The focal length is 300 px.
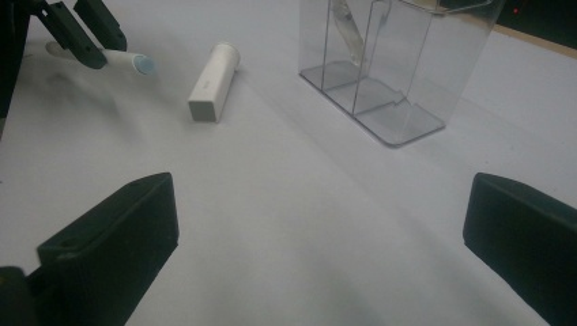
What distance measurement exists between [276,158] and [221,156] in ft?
0.117

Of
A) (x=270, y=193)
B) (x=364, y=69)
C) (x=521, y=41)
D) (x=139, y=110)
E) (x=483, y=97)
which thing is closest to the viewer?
(x=270, y=193)

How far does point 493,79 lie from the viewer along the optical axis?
0.909ft

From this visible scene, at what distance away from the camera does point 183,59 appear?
294 millimetres

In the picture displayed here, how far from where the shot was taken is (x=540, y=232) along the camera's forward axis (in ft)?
0.219

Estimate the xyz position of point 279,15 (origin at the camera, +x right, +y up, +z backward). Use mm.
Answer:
(-12, 202, -403)

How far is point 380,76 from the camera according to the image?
182 millimetres

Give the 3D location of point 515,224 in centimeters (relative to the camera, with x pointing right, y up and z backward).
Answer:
(5.6, -1.5, -7.3)

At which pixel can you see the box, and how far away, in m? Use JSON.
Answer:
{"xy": [400, 61], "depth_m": 0.165}

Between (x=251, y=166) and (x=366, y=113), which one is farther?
(x=366, y=113)

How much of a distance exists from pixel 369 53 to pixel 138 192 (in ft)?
0.539

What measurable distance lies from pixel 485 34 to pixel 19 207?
274 millimetres

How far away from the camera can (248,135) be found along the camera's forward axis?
0.206 metres

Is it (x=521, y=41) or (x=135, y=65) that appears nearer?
(x=135, y=65)

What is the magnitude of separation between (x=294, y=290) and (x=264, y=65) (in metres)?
0.219

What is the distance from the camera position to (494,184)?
0.078m

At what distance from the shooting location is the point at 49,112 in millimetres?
221

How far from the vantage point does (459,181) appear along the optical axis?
178mm
